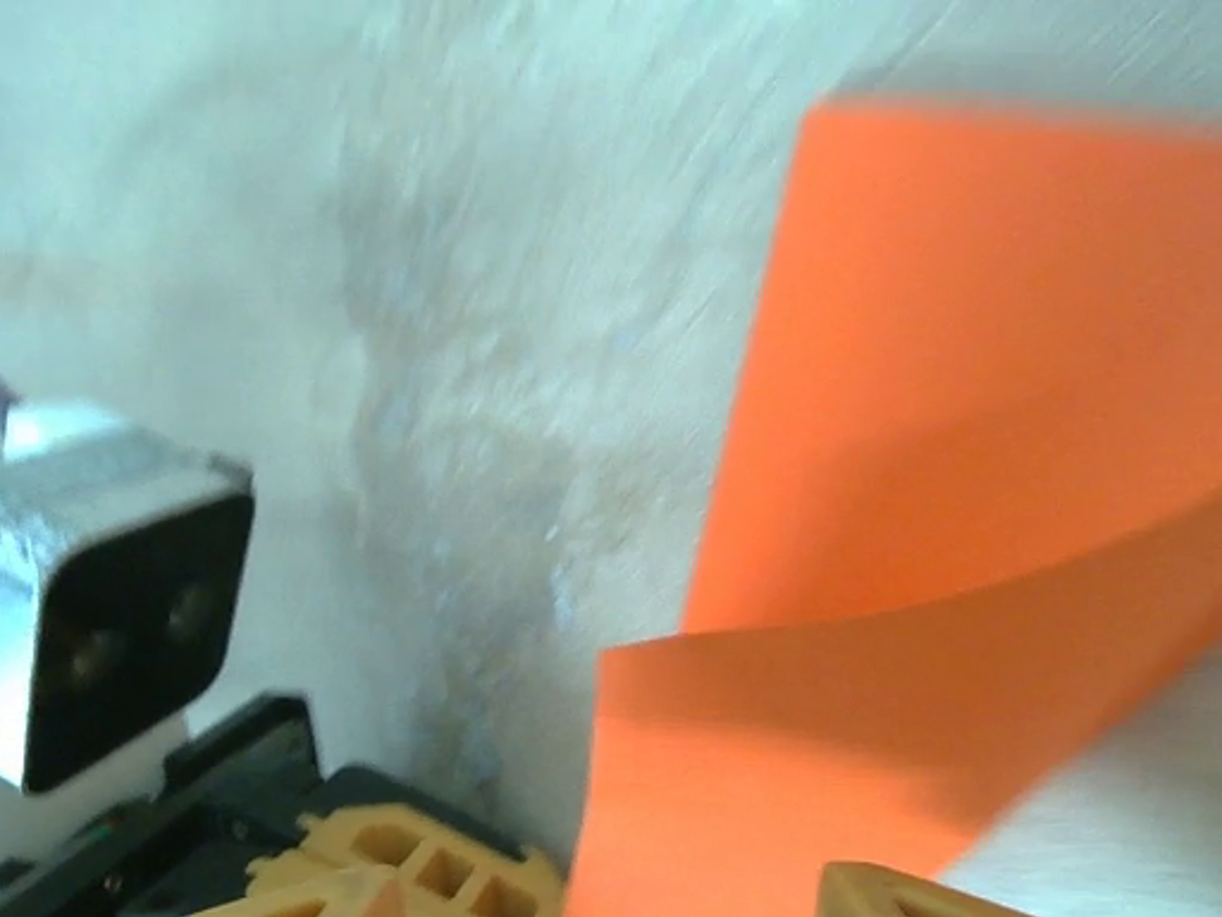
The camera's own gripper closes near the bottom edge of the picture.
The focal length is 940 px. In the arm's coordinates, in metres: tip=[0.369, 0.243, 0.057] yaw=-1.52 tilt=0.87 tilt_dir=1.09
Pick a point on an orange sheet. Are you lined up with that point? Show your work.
Orange sheet: at (1053, 416)
Going straight down, the gripper lands at: (845, 810)
Offset right in the picture: about 0.025 m
Offset up in the picture: about 0.050 m
Picture right, in the arm's axes = (cos(yaw), sin(yaw)) = (cos(-1.52), sin(-1.52)) = (0.051, -0.999)
Picture up, in the arm's axes = (-sin(yaw), cos(yaw)) = (0.999, 0.051)
Move = offset right * picture right + offset up * picture up = 0.025 * (0.051, -0.999) + 0.050 * (0.999, 0.051) = (0.051, -0.022) m
Goal = tip + move = (0.369, 0.243) + (0.051, -0.022) = (0.420, 0.221) m
Length of the move = sqrt(0.051^2 + (-0.022)^2) = 0.056 m
Lined up (within 0.02 m)? 0.056 >= 0.02, so no
